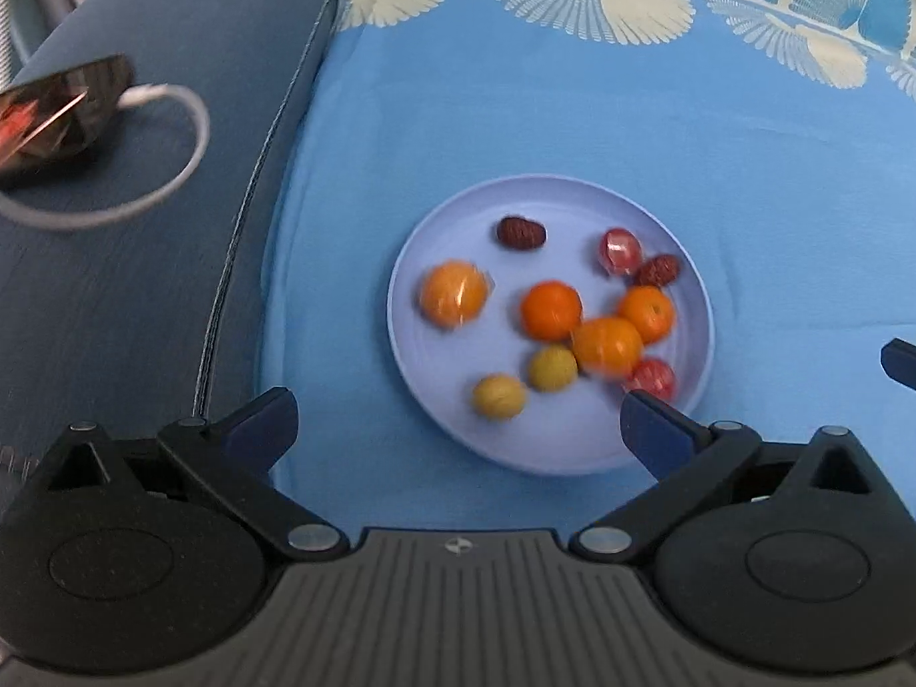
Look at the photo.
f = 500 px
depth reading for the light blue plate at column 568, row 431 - 26.5 cm
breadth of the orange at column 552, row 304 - 3.6 cm
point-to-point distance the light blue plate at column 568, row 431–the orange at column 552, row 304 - 7.3 cm
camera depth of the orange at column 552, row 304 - 28.2 cm
